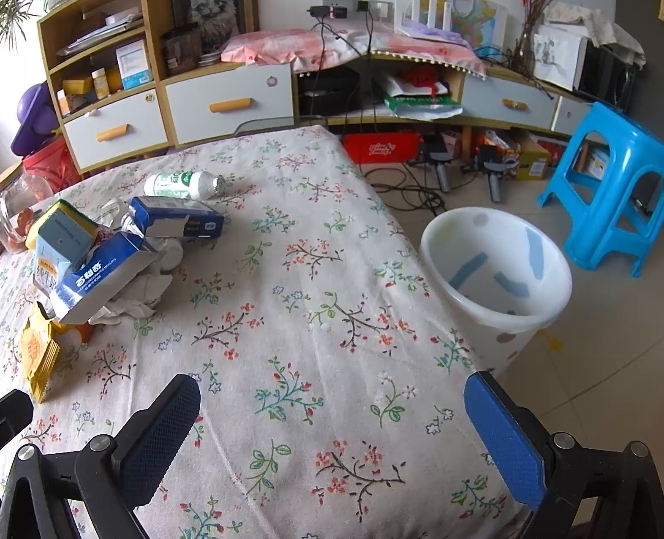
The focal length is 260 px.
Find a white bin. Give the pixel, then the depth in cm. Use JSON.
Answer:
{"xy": [498, 279], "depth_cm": 37.9}

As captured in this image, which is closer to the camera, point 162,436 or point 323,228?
point 162,436

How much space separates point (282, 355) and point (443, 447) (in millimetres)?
139

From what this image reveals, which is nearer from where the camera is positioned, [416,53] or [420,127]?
[416,53]

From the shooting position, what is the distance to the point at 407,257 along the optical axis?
292 millimetres

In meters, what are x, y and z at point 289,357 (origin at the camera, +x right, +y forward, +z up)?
(-0.033, 0.212, -0.068)

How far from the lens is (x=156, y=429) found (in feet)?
0.200

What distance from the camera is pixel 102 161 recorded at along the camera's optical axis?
2.458 feet

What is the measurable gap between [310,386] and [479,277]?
324 mm

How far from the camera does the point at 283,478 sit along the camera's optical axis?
0.476 ft

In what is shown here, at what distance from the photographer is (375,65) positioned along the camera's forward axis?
84.2cm

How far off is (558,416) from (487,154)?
0.972 meters

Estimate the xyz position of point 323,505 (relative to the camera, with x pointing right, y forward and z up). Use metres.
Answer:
(-0.005, 0.132, -0.145)

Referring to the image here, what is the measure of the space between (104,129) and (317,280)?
101.2 centimetres

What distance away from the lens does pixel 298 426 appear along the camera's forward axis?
17.3 centimetres

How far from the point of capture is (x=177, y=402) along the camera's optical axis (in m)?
0.076

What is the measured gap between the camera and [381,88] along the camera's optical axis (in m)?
0.888

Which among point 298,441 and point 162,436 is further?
point 298,441
